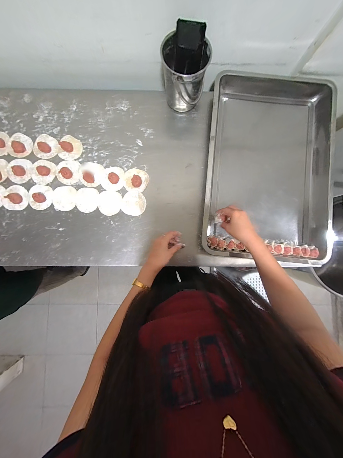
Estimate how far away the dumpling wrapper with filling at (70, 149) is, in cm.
52.1
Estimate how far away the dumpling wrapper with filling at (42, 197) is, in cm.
50.4
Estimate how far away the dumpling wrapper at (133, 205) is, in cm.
51.5
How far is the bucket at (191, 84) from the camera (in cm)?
46.8
